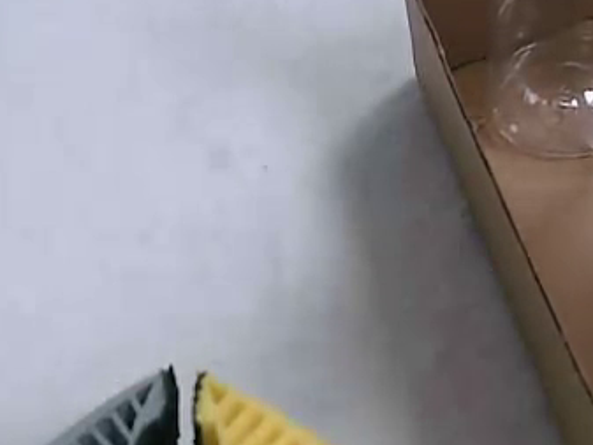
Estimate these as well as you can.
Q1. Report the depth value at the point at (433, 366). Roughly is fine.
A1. 0.21 m.

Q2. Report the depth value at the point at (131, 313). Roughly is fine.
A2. 0.22 m.

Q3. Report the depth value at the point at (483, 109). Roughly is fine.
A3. 0.24 m.

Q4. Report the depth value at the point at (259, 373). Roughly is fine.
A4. 0.21 m.

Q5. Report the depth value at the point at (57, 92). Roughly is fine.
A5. 0.26 m.

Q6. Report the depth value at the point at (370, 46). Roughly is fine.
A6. 0.25 m.

